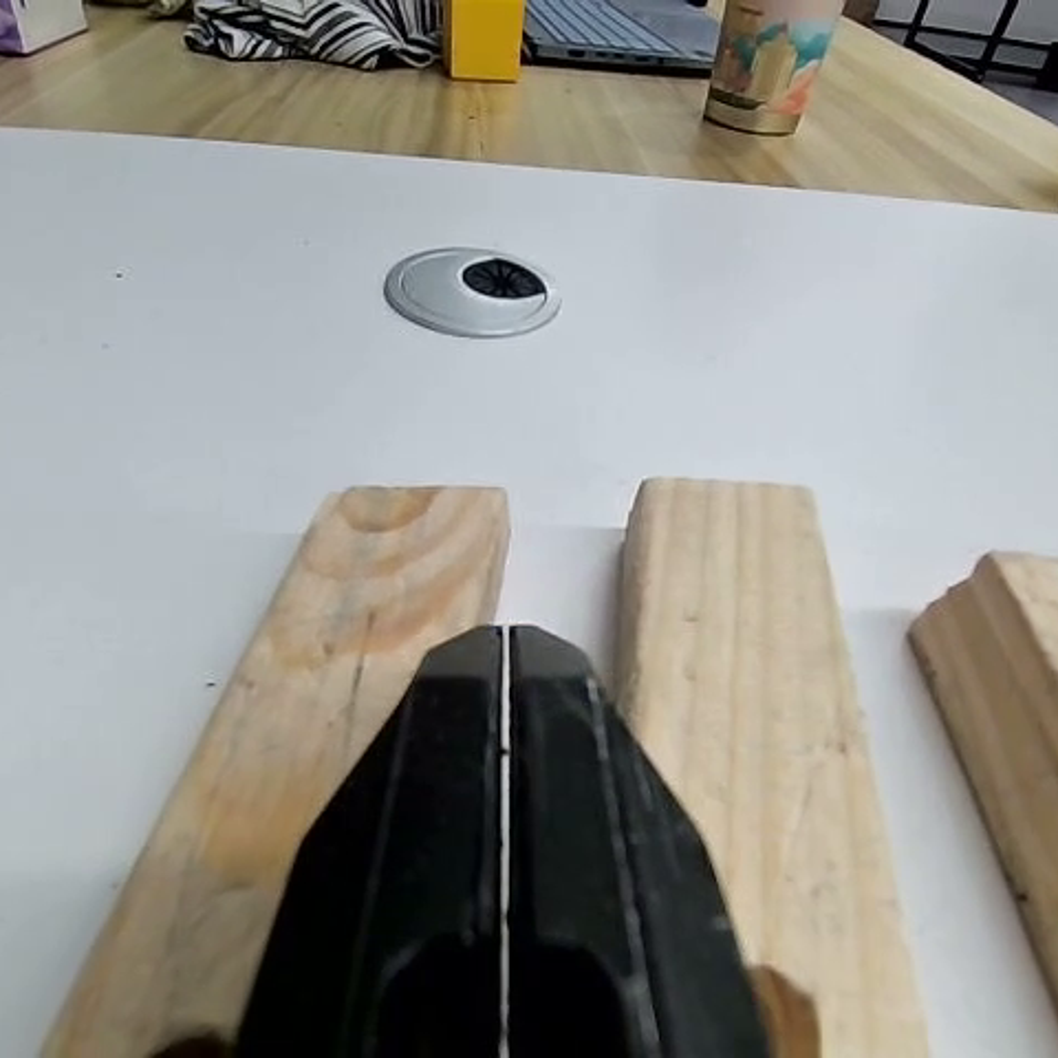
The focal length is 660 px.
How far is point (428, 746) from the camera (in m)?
0.07
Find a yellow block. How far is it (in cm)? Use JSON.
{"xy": [492, 34], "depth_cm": 46.0}
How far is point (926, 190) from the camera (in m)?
0.39
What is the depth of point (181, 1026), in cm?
7.9
